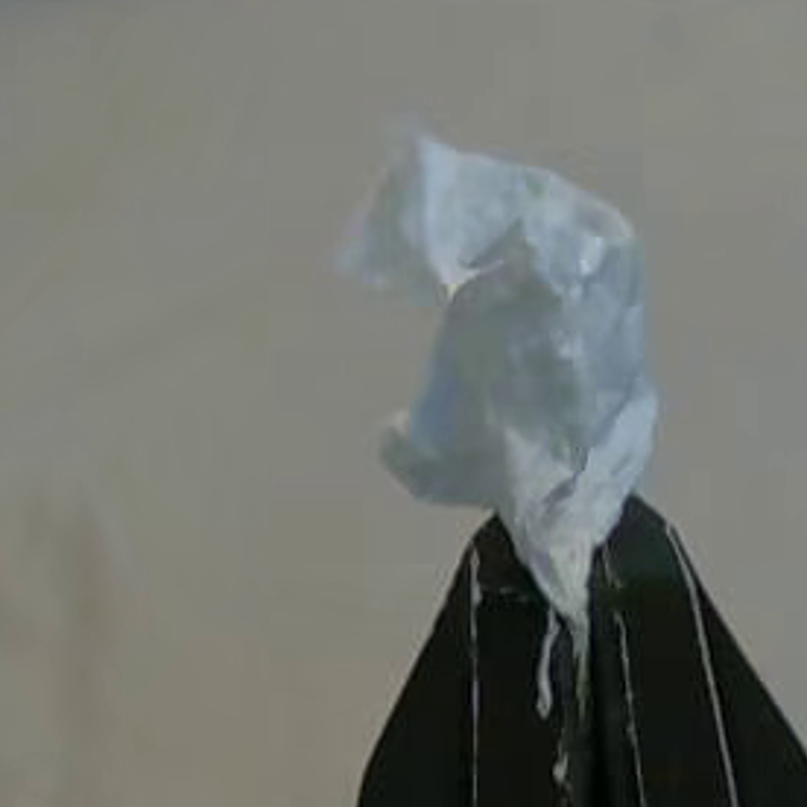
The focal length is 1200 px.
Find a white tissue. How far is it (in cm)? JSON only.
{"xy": [530, 425], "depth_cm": 9.2}
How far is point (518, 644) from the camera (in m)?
0.084
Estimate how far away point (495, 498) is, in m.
0.094
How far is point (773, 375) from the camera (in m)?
0.489
